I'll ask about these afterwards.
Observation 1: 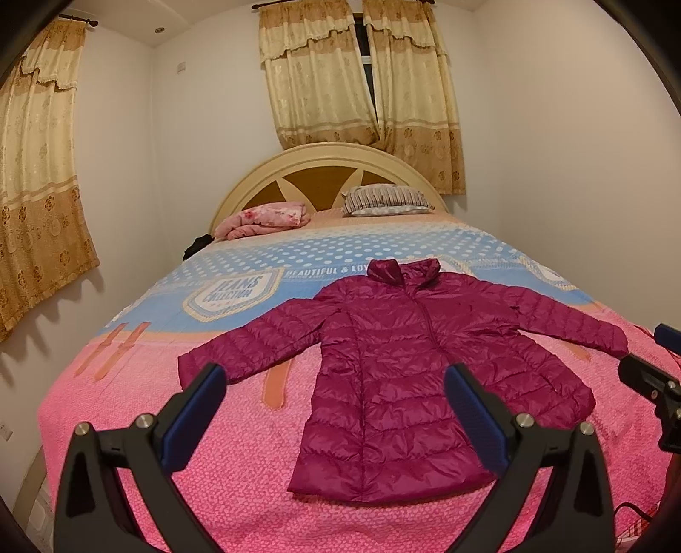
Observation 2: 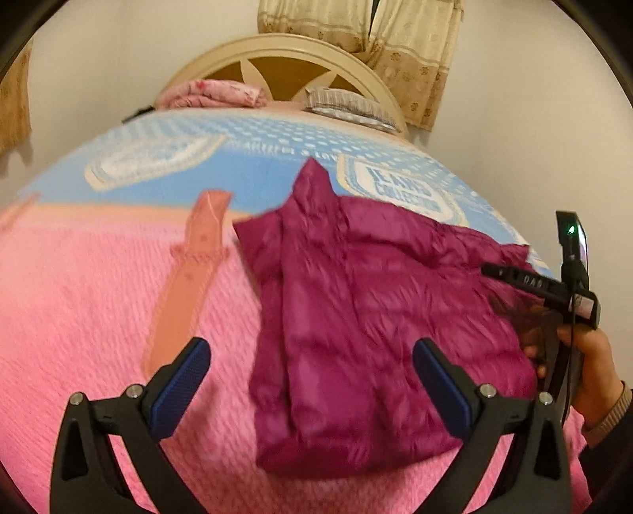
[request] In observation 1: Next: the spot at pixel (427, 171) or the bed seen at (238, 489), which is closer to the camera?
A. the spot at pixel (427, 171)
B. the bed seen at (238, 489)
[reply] B.
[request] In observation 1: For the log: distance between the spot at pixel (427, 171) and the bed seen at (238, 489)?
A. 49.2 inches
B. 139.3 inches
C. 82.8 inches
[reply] C.
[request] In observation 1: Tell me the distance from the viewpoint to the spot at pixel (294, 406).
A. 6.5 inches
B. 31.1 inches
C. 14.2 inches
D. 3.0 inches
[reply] C.
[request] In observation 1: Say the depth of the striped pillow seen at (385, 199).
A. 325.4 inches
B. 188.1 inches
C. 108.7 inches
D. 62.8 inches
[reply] D.
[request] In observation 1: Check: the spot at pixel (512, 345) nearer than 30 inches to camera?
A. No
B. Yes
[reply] B.
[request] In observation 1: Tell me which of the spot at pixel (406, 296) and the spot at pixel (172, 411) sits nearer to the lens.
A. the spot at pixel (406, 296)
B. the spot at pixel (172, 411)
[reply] B.
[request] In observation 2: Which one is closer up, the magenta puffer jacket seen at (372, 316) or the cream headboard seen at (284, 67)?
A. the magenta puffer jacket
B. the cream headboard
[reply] A.
